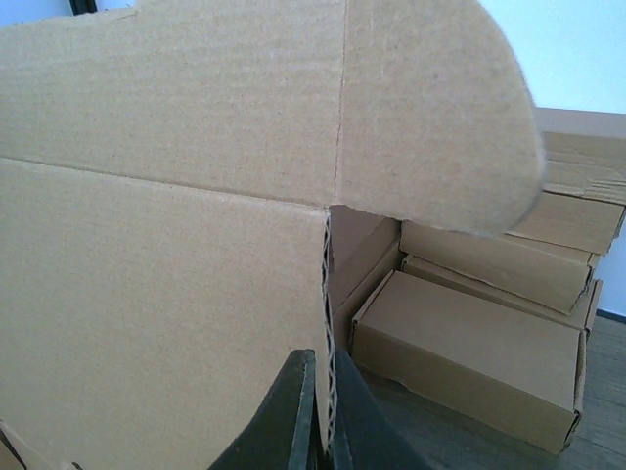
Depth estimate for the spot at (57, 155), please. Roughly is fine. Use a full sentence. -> The z-distance from the camera to the spot at (57, 155) is 16 centimeters.
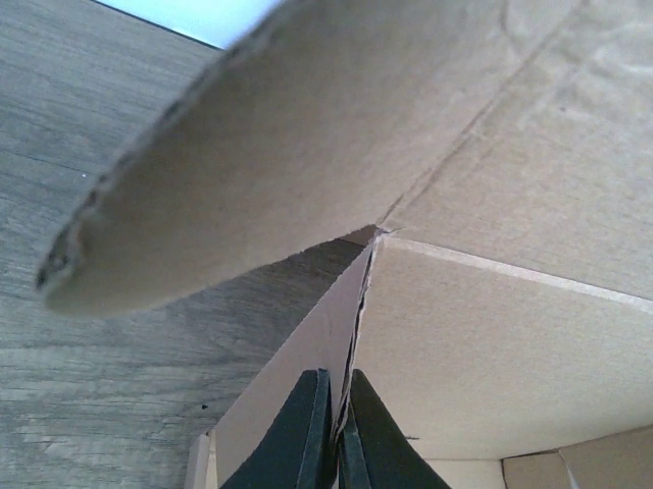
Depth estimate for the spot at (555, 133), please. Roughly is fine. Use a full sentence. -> The z-distance from the camera to the spot at (555, 133) is 8 centimeters.
